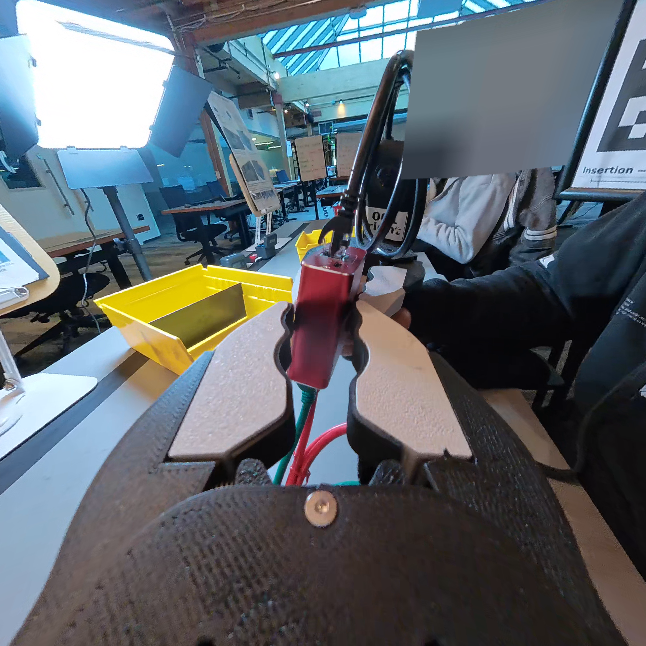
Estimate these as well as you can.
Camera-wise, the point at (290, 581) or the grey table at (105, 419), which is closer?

The point at (290, 581).

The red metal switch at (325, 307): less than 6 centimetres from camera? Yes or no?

No.

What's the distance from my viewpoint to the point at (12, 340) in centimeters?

218.1 centimetres.

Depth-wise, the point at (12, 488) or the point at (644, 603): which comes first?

The point at (644, 603).

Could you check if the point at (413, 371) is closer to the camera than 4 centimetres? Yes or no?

No.

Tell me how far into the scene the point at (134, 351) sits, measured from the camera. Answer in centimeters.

50.9 centimetres.

